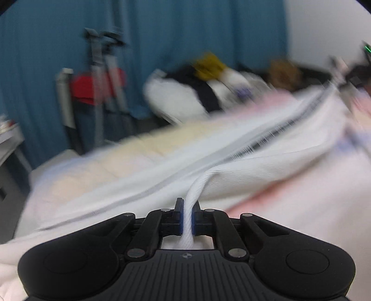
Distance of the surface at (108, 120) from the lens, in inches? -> 48.8 in
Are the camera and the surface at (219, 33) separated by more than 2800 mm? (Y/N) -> N
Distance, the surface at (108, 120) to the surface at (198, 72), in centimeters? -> 78.4 cm
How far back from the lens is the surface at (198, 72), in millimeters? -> 1103 mm
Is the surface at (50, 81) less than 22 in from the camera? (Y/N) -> N
